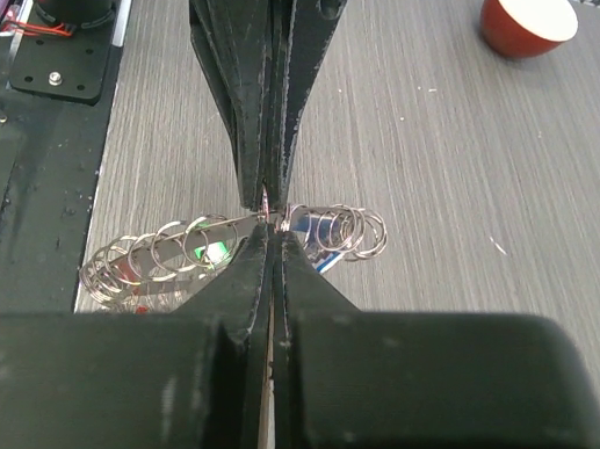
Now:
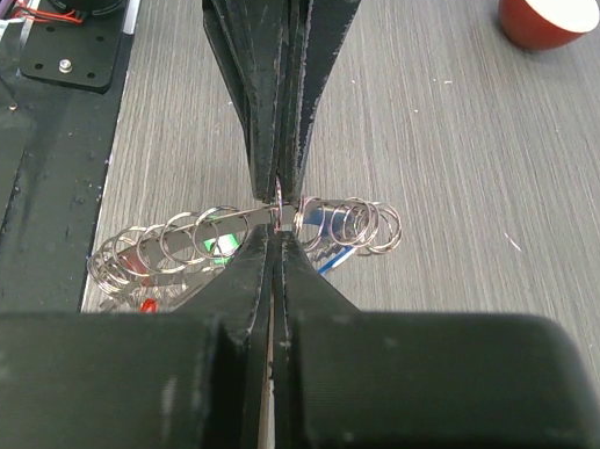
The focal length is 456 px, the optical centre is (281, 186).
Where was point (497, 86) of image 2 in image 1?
[480, 93]
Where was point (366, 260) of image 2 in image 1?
[354, 265]
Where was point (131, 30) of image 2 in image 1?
[120, 43]
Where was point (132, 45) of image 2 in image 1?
[122, 57]
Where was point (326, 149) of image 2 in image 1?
[314, 157]
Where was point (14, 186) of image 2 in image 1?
[4, 198]
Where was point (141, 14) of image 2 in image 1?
[129, 27]
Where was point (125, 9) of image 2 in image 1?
[114, 22]
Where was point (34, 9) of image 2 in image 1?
[23, 23]
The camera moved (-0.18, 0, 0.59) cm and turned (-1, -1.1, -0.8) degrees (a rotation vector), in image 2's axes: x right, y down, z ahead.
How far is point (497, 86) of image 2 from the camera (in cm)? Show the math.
Match in image 1: (480, 93)
Lens distortion: small
Without the rotation = (480, 93) rotated by (1, 1.1, 0.8) degrees = (493, 87)
Parallax in x = 493 - 497 = -4 px, too small to triangulate
Depth ~ 52.4 cm
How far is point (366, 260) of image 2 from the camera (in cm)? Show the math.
Match in image 1: (354, 265)
Lens distortion: small
Without the rotation = (354, 265) rotated by (1, 1.1, 0.8) degrees = (362, 258)
Parallax in x = 362 - 366 = -4 px, too small to triangulate
Depth ~ 38.1 cm
